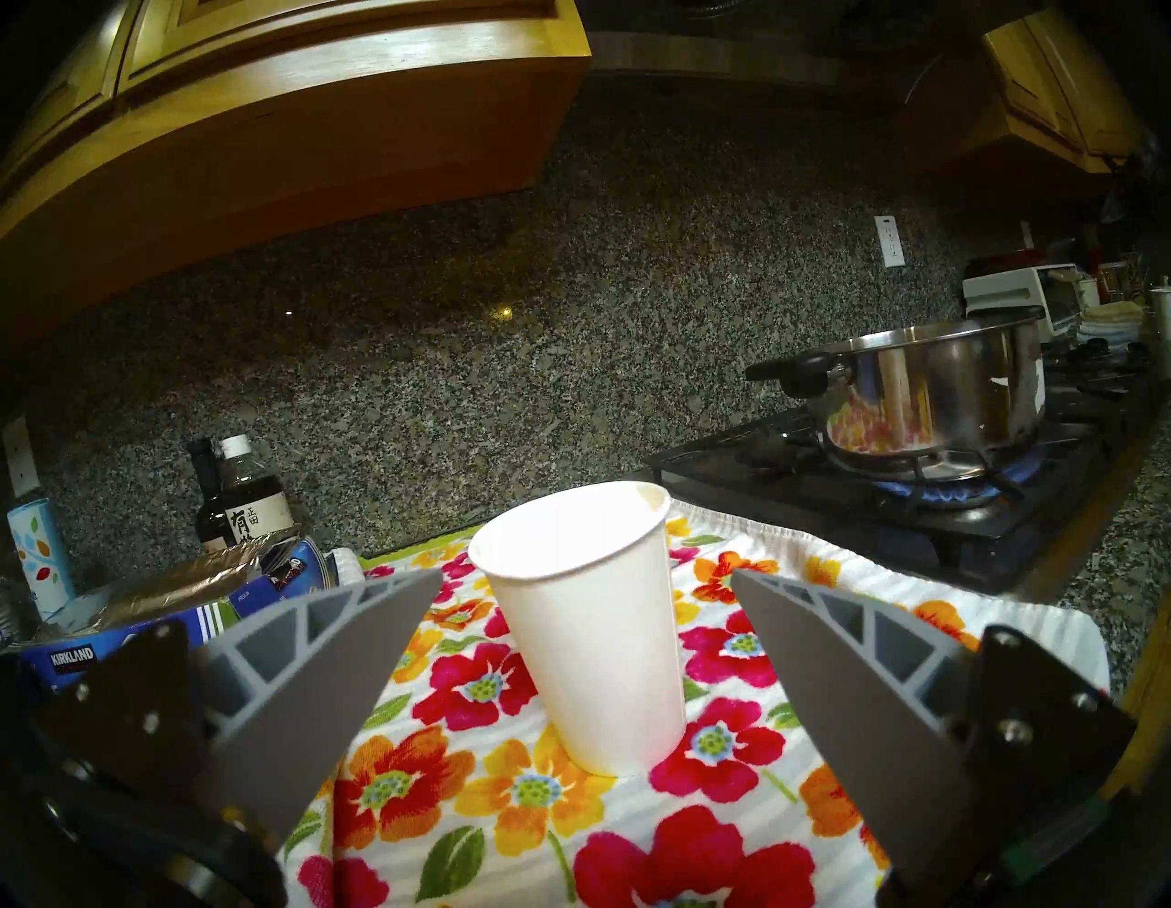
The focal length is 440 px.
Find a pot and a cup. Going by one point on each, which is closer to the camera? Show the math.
Pot: at (937, 402), depth ≈ 27.8 cm
Cup: at (571, 613), depth ≈ 14.7 cm
Depths: 14.7 < 27.8
Closer to the camera: cup
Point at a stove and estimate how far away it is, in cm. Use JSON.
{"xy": [973, 534], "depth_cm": 22.0}
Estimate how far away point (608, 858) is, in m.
0.137
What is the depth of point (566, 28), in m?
0.358
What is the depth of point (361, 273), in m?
0.569
